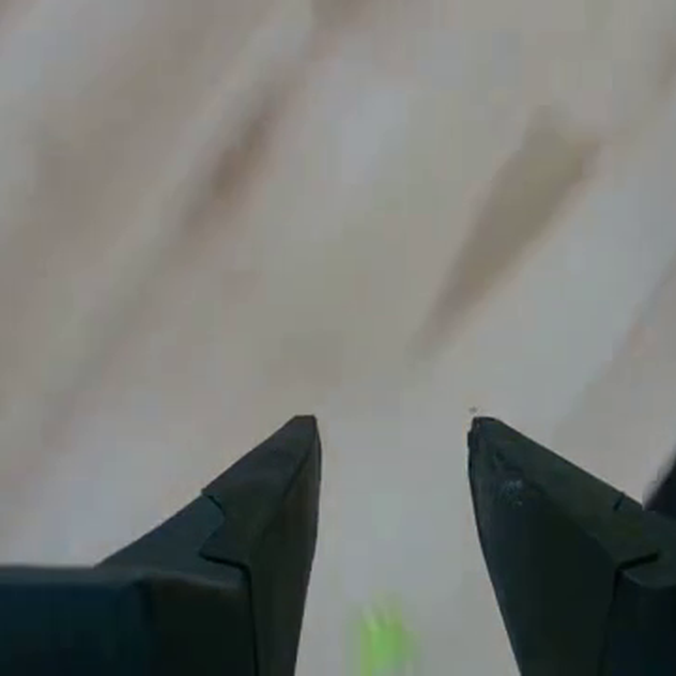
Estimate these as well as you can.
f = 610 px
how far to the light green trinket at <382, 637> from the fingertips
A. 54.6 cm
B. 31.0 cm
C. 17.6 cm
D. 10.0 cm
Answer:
C
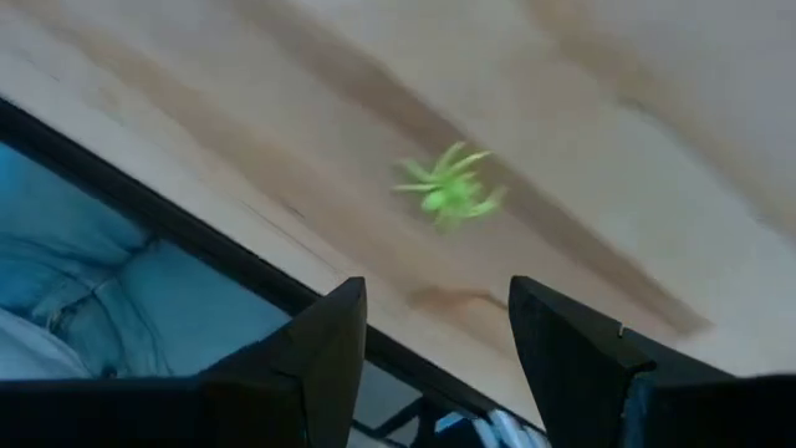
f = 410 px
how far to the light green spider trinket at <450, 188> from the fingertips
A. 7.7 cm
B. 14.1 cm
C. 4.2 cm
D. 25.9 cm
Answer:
C
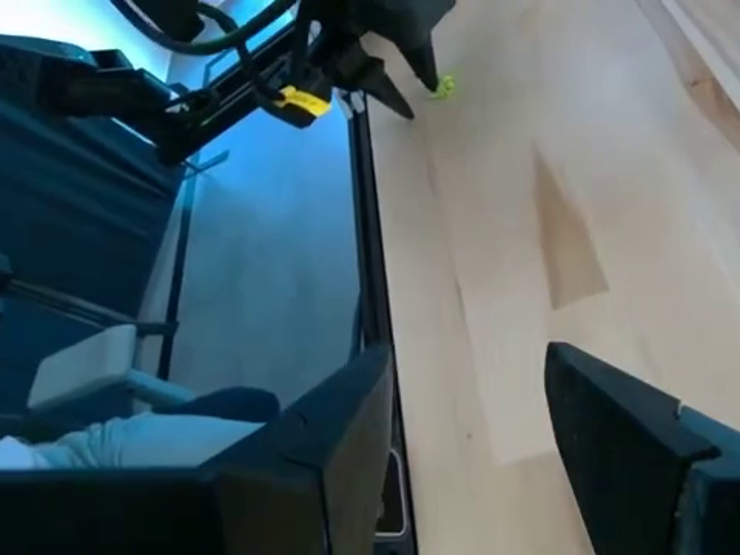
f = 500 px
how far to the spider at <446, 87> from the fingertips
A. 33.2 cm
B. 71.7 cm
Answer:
A
